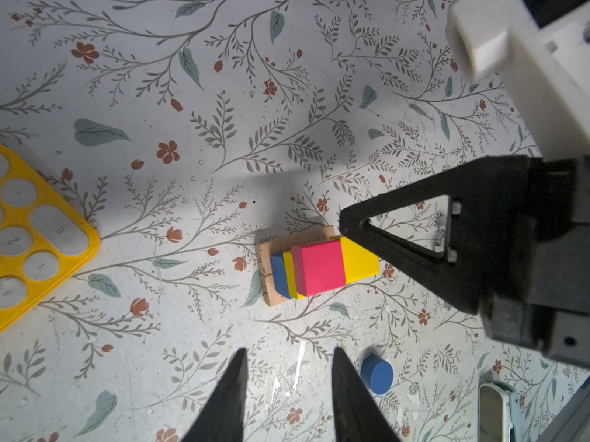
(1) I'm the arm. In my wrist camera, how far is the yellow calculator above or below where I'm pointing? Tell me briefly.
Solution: 1.2 centimetres up.
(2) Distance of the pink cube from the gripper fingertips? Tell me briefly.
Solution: Around 6.9 centimetres, I'd say.
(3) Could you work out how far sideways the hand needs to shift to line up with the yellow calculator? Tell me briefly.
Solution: 16.1 centimetres left, more or less.
